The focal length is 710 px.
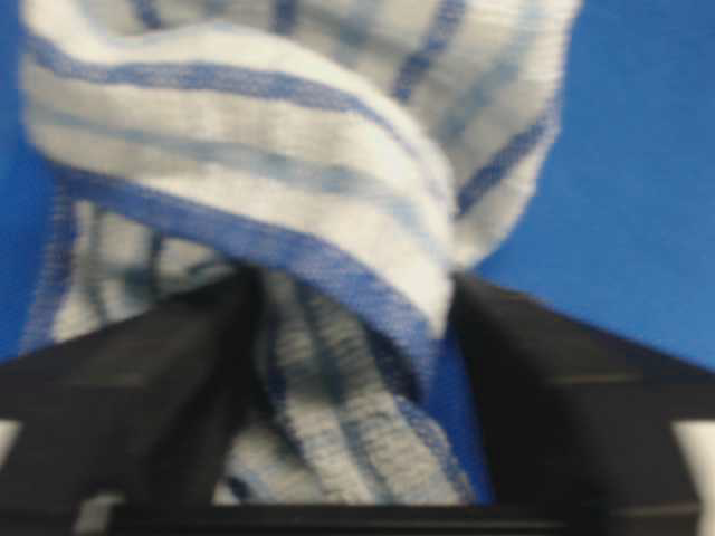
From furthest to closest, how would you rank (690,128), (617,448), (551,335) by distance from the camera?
1. (690,128)
2. (551,335)
3. (617,448)

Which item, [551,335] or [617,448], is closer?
[617,448]

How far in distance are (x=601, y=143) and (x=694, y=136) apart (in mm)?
21

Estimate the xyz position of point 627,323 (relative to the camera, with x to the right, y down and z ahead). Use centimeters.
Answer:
(6.5, 1.4, 16.2)

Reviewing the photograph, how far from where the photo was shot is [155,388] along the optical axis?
0.098m

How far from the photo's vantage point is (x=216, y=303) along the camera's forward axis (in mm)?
131

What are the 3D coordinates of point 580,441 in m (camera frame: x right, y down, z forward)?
(0.030, 0.023, 0.092)

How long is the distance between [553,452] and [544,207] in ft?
0.259

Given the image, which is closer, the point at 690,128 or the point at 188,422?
the point at 188,422

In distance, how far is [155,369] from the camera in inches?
3.93

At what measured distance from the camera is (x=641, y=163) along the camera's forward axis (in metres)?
0.166

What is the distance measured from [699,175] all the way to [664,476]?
0.099 metres

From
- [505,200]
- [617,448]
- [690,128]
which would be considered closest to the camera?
[617,448]

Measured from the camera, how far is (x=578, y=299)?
164 millimetres

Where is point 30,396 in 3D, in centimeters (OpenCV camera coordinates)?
(-4.1, 1.7, 9.1)

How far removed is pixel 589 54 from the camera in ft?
0.556

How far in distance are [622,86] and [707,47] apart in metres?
0.023

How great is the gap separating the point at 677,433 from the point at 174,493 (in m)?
0.072

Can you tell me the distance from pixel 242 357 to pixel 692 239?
10.7 cm

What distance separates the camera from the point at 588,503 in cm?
9.0

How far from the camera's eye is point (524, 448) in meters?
0.112

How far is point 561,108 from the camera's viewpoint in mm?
168

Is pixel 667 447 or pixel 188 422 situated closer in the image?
pixel 667 447
